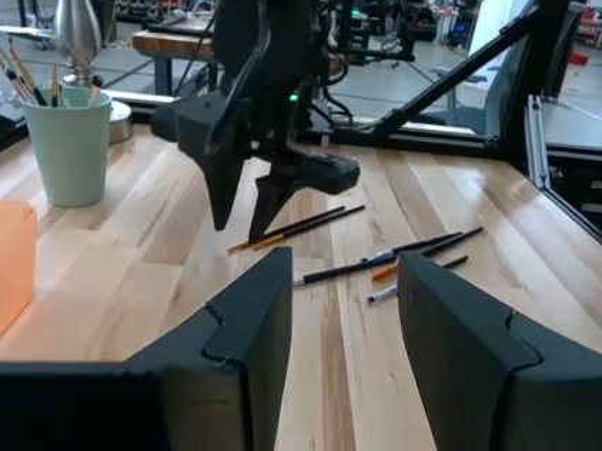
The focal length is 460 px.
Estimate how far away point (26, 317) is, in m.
0.328
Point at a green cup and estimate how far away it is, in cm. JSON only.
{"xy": [69, 129], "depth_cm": 43.4}
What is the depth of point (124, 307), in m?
0.351
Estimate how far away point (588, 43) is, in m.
4.316
